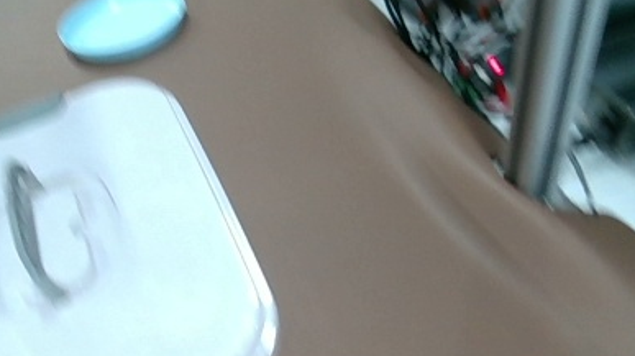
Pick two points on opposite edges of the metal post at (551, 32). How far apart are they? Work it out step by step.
Real size ≈ 5.4 cm
Edge pixels: (524, 27), (599, 41)
Size in the image = √((599 - 524)² + (41 - 27)²) = 76 px
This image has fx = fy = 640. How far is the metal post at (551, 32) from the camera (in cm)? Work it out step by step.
Distance from the camera = focal length × real size / size in the image = 640 × 5.4 / 76 = 45.5 cm
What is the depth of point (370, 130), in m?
0.676
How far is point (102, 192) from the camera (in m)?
0.443
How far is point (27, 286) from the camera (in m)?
0.399
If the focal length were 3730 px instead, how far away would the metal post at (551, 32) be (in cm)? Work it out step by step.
Distance from the camera = focal length × real size / size in the image = 3730 × 5.4 / 76 = 265.0 cm
